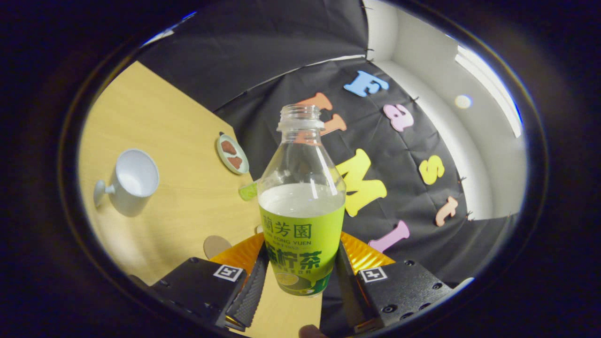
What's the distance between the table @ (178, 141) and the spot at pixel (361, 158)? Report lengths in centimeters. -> approx. 85.5 centimeters
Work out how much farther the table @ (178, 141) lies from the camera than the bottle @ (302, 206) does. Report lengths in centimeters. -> approx. 25.9 centimeters
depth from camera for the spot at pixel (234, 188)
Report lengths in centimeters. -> approx. 55.7 centimeters
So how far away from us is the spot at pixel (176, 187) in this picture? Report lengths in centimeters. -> approx. 27.1 centimeters
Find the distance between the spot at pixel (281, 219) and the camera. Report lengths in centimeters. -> approx. 8.6 centimeters
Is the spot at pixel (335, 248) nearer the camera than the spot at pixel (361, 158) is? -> yep
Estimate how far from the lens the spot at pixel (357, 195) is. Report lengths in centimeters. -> approx. 76.7 centimeters
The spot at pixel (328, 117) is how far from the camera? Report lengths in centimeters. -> approx. 83.2 centimeters
